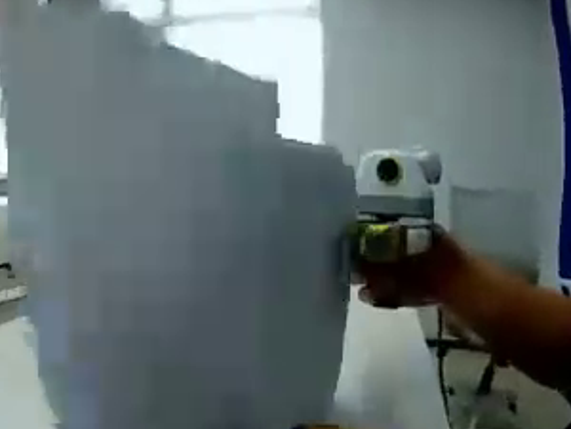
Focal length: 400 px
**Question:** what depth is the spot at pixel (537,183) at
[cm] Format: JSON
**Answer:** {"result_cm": 221.7}

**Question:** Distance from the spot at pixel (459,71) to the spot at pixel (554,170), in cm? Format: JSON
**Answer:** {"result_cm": 88.7}

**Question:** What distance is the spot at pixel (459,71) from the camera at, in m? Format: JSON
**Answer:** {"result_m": 2.292}

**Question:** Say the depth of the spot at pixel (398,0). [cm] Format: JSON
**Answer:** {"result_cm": 233.8}

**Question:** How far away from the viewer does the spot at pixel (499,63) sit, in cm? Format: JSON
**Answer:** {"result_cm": 223.1}

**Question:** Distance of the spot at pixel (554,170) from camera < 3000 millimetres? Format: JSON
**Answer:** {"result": true}

